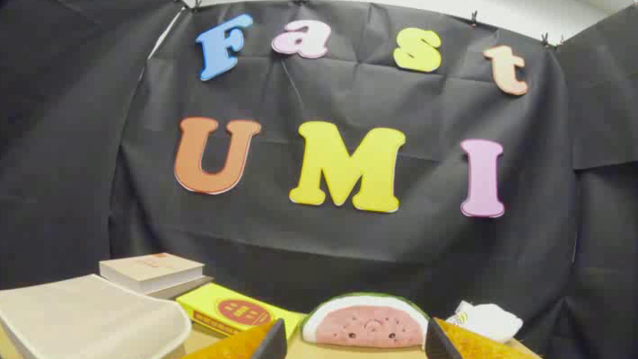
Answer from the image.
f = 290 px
**Checking: how far is the white crumpled cloth at x=487, y=320 from the closed book at x=152, y=271? Roughly is fine.**
The distance separating the white crumpled cloth at x=487, y=320 and the closed book at x=152, y=271 is roughly 83 cm.

**Checking: how far is point x=377, y=121 from the flat yellow box at x=231, y=309? Roughly is fine.**
The distance separating point x=377, y=121 and the flat yellow box at x=231, y=309 is roughly 79 cm.

**Checking: how far is point x=509, y=164 from the watermelon-slice cushion at x=366, y=321? Roughly is fine.**
The distance separating point x=509, y=164 and the watermelon-slice cushion at x=366, y=321 is roughly 77 cm.

**Checking: how far is point x=343, y=70 from point x=175, y=306? Roughly is fine.**
The distance separating point x=343, y=70 and point x=175, y=306 is roughly 99 cm.

**Checking: how far is point x=490, y=311 from point x=412, y=311? Roughly is fine.**
The distance separating point x=490, y=311 and point x=412, y=311 is roughly 19 cm.

**Checking: how far is the watermelon-slice cushion at x=366, y=321 from my camera right now? Roughly is fine.**
Along the camera's viewing axis, the watermelon-slice cushion at x=366, y=321 is 55 cm out.

**Which is further into the scene, the white crumpled cloth at x=487, y=320 or point x=377, y=121?**
In terms of distance to the camera, between the white crumpled cloth at x=487, y=320 and point x=377, y=121 the larger belongs to point x=377, y=121.

**Point x=175, y=306 and the closed book at x=152, y=271: how much farther off is the second one? Roughly is fine.**
The extra depth of the closed book at x=152, y=271 over point x=175, y=306 is 31 cm.

